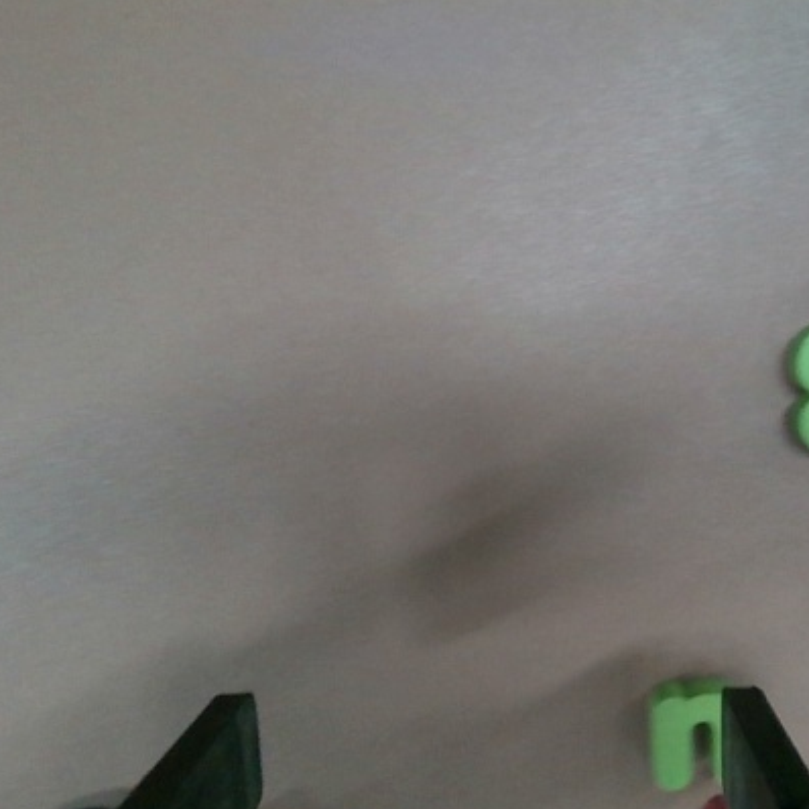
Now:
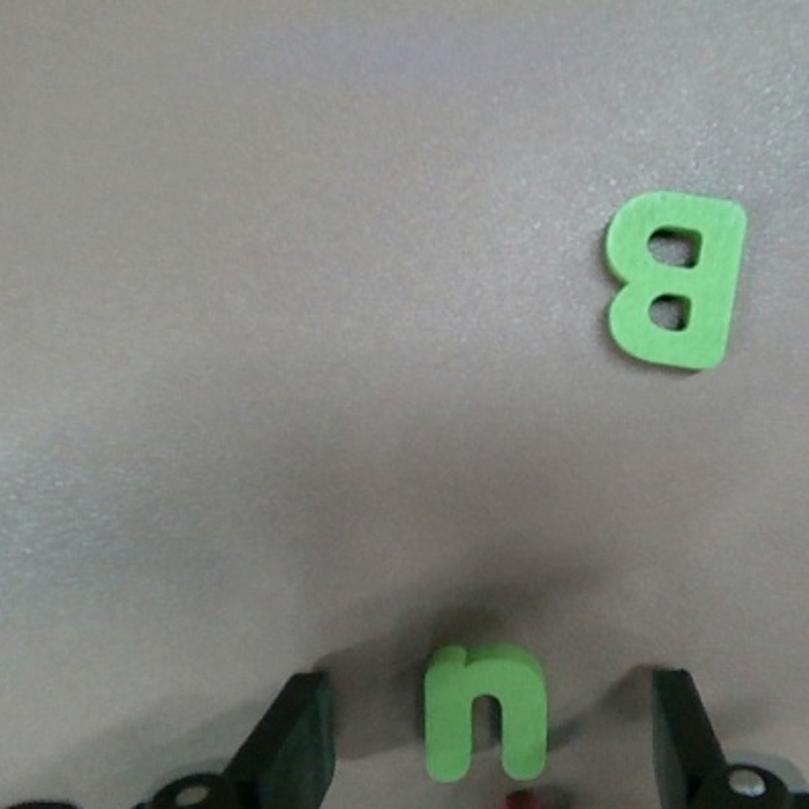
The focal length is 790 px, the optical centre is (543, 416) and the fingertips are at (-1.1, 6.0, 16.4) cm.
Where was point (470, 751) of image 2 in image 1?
[690, 766]
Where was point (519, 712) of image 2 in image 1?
[719, 736]
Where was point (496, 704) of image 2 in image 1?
[702, 726]
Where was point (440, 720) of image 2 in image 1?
[667, 743]
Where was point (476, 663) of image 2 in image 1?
[697, 697]
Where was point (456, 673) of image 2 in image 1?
[680, 705]
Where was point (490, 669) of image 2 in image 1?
[707, 702]
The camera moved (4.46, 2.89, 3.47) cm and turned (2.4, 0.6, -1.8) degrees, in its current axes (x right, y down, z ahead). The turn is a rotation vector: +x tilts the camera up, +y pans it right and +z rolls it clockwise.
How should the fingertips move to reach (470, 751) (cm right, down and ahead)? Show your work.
Same point in image 1: (690, 766)
Lens distortion: small
Without the rotation = (690, 766) rotated by (-2.4, -0.6, 1.8) degrees = (673, 810)
Shift in x = 673 - 470 = 203 px
Pixels from centre = 673 - 543 = 130 px
Depth = (focal length * move right - pixels from centre * move ahead) / shift = (790 * 4.46 - 130 * 3.47) / 203 = (3523.4 - 451.1) / 203 = 3072.3 / 203 = 15.1 cm
Right of the camera = (x - centre x) * depth / focal length = (470 - 543) * 15.1 / 790 = -1.4 cm
Down from the camera = (y - centre y) * depth / focal length = (751 - 416) * 15.1 / 790 = 6.4 cm
From the fingertips = (right, down, depth) - fingertips = (-1.4, 6.4, 15.1) - (-1.1, 6.0, 16.4) = (-0.3, 0.4, -1.3) cm
If I closed now, would that point be between the fingertips? yes
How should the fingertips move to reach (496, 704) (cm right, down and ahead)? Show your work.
Same point in image 1: (702, 726)
Lens distortion: small
Without the rotation = (702, 726) rotated by (-2.4, -0.6, 1.8) degrees = (686, 769)
Shift in x = 686 - 496 = 190 px
Pixels from centre = 686 - 543 = 143 px
Depth = (focal length * move right - pixels from centre * move ahead) / shift = (790 * 4.46 - 143 * 3.47) / 190 = (3523.4 - 496.21) / 190 = 3027.19 / 190 = 15.9 cm
Right of the camera = (x - centre x) * depth / focal length = (496 - 543) * 15.9 / 790 = -0.9 cm
Down from the camera = (y - centre y) * depth / focal length = (704 - 416) * 15.9 / 790 = 5.8 cm
From the fingertips = (right, down, depth) - fingertips = (-0.9, 5.8, 15.9) - (-1.1, 6.0, 16.4) = (0.2, -0.2, -0.5) cm
If I closed now, would that point be between the fingertips? yes
